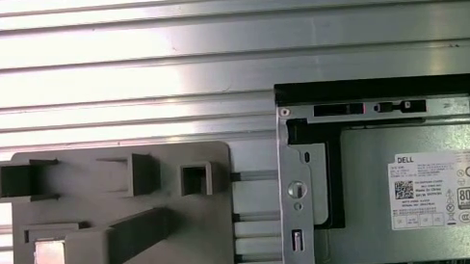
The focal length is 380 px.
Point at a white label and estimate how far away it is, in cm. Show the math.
Location: (439, 197)
Endpoints: (457, 151), (461, 225)
Span in pixels = √((461 - 457)² + (225 - 151)²) = 74 px
True span ≈ 4.1 cm
Distance from the camera = focal length × true span / span in pixels = 380 × 4.1 / 74 = 21.1 cm
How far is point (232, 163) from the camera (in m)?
0.375
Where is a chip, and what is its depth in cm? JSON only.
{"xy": [50, 257], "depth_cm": 35.8}
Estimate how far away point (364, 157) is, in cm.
21.4
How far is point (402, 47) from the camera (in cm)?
37.5
